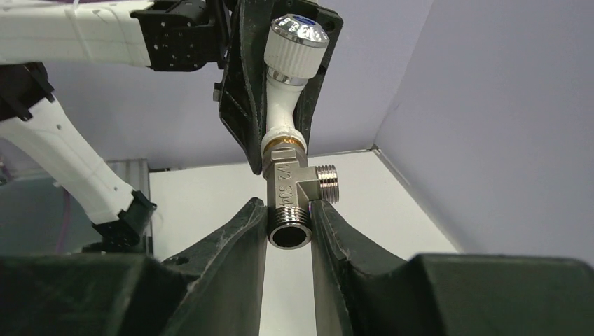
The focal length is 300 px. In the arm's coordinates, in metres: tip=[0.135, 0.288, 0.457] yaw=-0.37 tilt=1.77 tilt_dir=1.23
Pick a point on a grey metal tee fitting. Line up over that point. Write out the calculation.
Grey metal tee fitting: pixel (300, 183)
Going straight down, the gripper lands at: (289, 203)
Gap right in the picture: about 0.004 m
Gap up in the picture: about 0.007 m
Picture right, in the arm's axes = (cos(yaw), sin(yaw)) = (cos(-0.37), sin(-0.37)) = (0.932, -0.362)
Picture up, in the arm's axes = (-sin(yaw), cos(yaw)) = (0.362, 0.932)
Move = gap right * picture right + gap up * picture up = 0.004 * (0.932, -0.362) + 0.007 * (0.362, 0.932) = (0.006, 0.005) m
New position = tip + move = (0.135, 0.288) + (0.006, 0.005) = (0.141, 0.293) m
Distance to move = sqrt(0.006^2 + 0.005^2) = 0.008 m
Lined up already (within 0.02 m)? 0.008 < 0.02, so yes
